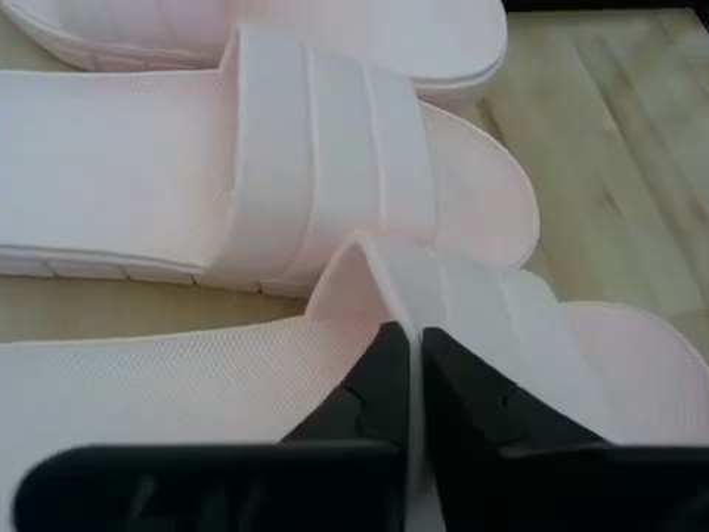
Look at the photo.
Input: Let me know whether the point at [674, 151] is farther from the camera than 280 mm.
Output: yes
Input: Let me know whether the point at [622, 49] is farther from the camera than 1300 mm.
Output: no
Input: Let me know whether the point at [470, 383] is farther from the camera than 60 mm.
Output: yes
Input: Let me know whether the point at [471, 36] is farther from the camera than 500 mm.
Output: no
